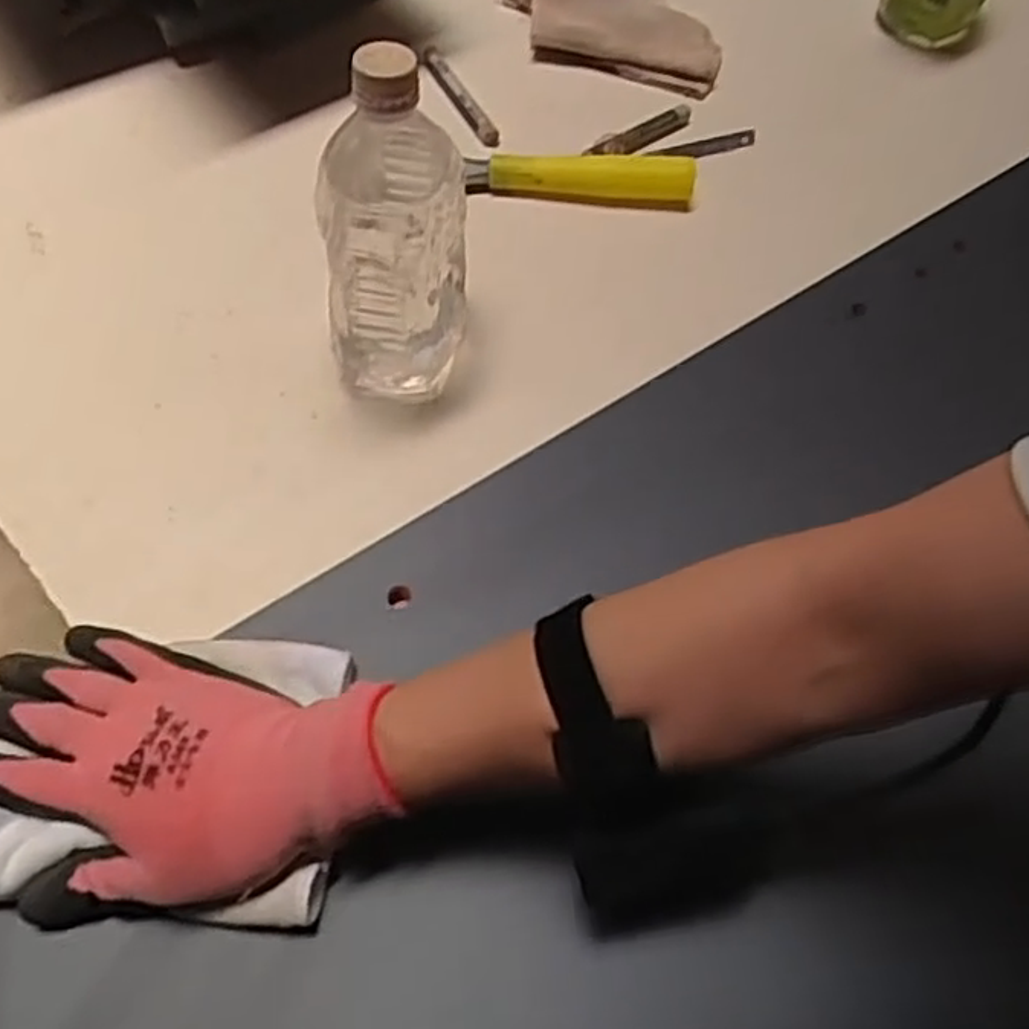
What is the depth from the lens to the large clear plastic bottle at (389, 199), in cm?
51.7
